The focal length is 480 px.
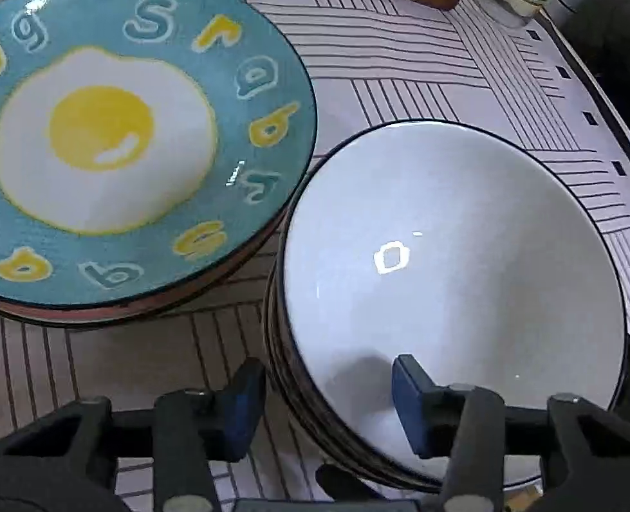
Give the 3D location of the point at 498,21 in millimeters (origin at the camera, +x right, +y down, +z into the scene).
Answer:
(186, -240, 424)

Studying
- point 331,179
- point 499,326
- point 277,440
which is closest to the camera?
point 331,179

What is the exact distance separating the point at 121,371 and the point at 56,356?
0.030m

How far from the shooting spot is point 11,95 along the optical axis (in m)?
0.201

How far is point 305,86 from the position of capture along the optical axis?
0.225 meters

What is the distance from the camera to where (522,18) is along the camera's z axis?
0.414 metres

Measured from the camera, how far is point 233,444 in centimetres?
9.8

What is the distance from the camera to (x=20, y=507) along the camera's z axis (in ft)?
0.177

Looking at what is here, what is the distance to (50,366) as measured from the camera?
0.180 meters

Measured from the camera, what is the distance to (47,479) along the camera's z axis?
6.1 cm

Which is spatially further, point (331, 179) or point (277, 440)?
point (277, 440)

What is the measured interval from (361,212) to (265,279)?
0.262ft

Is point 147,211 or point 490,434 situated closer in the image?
point 490,434

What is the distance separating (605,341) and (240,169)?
170mm

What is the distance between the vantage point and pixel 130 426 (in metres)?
0.089

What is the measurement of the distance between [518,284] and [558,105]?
29.7 cm

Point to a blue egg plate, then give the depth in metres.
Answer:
(104,143), 0.208 metres

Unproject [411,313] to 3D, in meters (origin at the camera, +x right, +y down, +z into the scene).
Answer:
(0.035, 0.021, 0.171)
